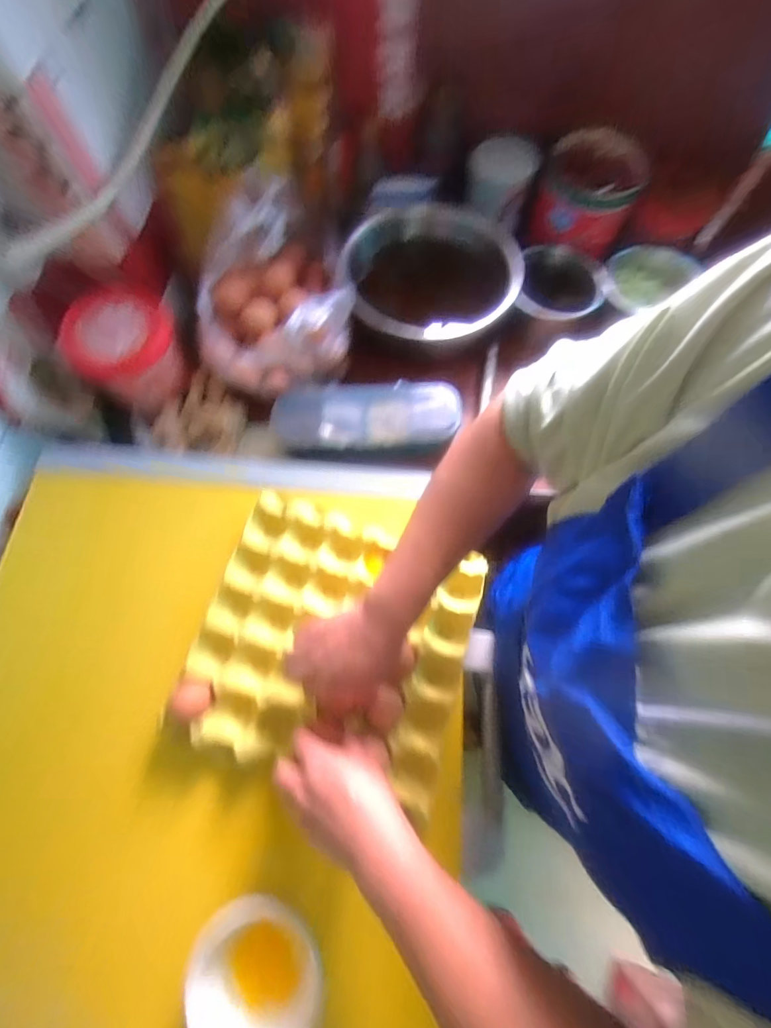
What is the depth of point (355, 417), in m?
0.57
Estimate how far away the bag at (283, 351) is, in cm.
59.1
